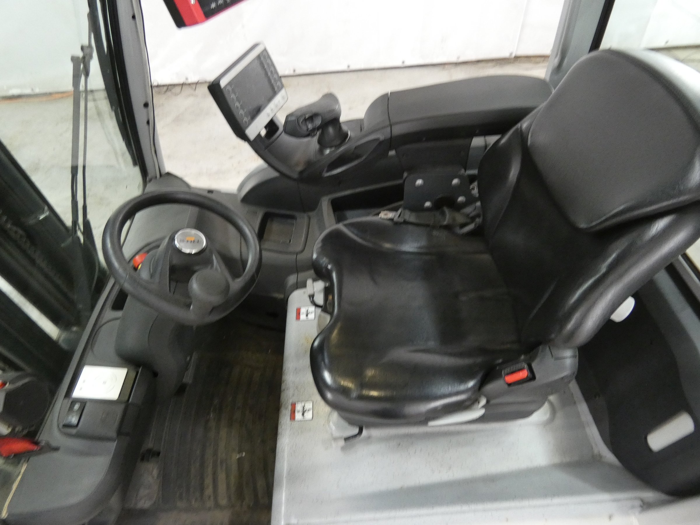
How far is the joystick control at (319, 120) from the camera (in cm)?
93.5
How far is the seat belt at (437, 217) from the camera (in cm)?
100.0
